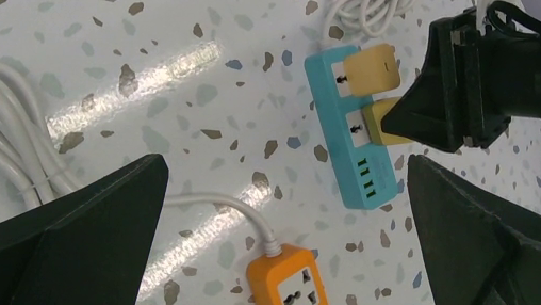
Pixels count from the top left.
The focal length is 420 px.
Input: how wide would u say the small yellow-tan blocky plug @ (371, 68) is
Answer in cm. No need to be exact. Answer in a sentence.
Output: The breadth of the small yellow-tan blocky plug @ (371, 68) is about 5cm.
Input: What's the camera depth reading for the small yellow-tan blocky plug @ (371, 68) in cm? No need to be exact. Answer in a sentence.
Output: As far as I can tell, the small yellow-tan blocky plug @ (371, 68) is 38cm from the camera.
